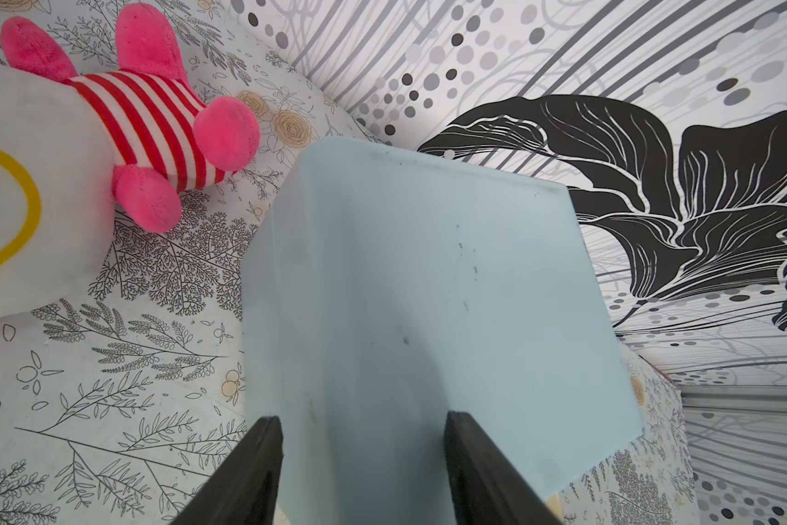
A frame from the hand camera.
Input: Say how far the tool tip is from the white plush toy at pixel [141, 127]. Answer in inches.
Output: The white plush toy at pixel [141, 127] lies roughly 7.4 inches from the fingertips.
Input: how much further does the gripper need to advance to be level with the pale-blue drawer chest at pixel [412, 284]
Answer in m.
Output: Looking down the gripper's axis, the fingertips are behind the pale-blue drawer chest at pixel [412, 284] by 0.030 meters.
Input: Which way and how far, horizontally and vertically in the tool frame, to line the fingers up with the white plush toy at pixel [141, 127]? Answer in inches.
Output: To line the gripper up with the white plush toy at pixel [141, 127] in its own frame, it should move 4.8 inches to the left and 2.7 inches up.
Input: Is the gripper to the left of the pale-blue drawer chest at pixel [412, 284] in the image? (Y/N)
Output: Y.
